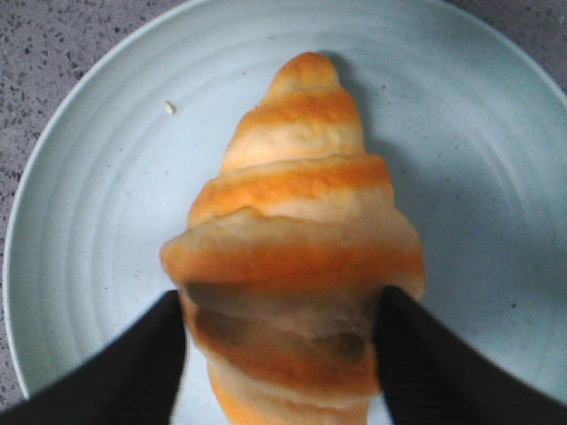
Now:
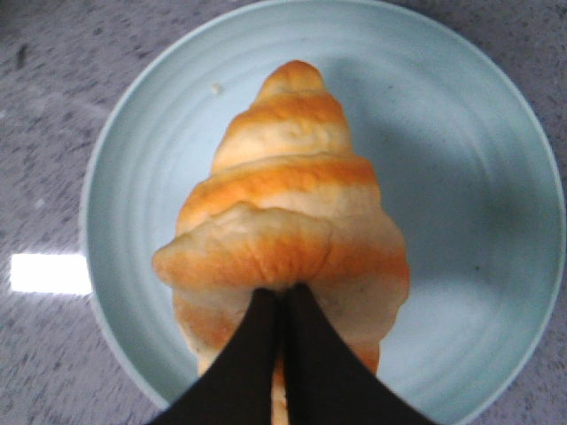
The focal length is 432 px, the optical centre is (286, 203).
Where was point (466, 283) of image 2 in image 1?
[501, 324]
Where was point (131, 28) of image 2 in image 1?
[66, 43]
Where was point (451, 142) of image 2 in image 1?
[466, 148]
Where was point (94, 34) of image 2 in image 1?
[23, 54]
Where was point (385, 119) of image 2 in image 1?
[381, 127]
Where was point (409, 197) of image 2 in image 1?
[419, 221]
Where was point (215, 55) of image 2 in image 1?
[162, 65]
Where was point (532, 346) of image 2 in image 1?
out of view
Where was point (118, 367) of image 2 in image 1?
out of view
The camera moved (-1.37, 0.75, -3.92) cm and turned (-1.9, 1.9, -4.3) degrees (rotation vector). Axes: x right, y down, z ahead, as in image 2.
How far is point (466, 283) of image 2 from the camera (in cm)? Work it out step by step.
Same point in image 1: (501, 324)
Lens distortion: small
Without the rotation = (501, 324) rotated by (1.9, -1.9, 4.3) degrees = (473, 322)
Disparity in y = 322 − 283 = 39 px
Pixels from centre = 322 − 203 = 119 px
Depth = (focal length × move down − pixels from centre × move ahead) ÷ disparity = (432 × 0.75 − 119 × (-3.92)) ÷ 39 = (324 − (-466.48)) ÷ 39 = 790.48 ÷ 39 = 20.3 cm
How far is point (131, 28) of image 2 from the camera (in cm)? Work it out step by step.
Same point in image 1: (66, 43)
Lens distortion: small
Without the rotation = (66, 43) rotated by (1.9, -1.9, 4.3) degrees = (58, 6)
Disparity in x = 58 − 131 = -73 px
Pixels from centre = 58 − 286 = -228 px
Depth = (focal length × move right − pixels from centre × move ahead) ÷ disparity = (432 × (-1.37) − (-228) × (-3.92)) ÷ (-73) = (-591.84 − 893.76) ÷ (-73) = -1485.6 ÷ (-73) = 20.4 cm
